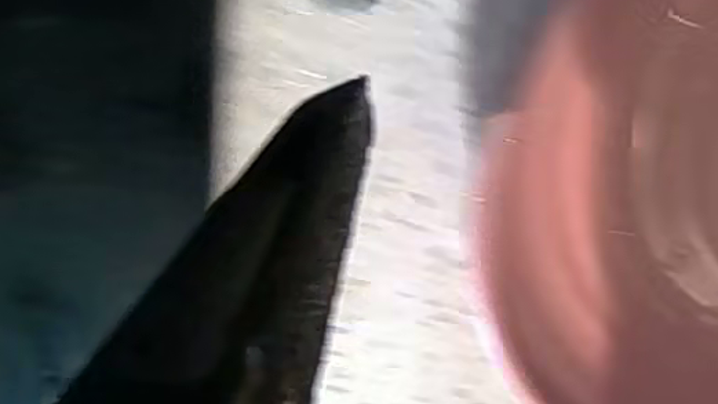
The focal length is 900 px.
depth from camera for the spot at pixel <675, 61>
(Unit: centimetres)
14.5
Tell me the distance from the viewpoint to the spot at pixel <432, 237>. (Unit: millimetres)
165
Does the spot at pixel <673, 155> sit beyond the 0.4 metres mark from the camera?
no
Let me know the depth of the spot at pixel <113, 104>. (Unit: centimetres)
15.0
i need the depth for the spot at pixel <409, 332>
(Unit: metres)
0.181
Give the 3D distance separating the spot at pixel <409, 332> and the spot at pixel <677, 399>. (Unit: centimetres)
6.1
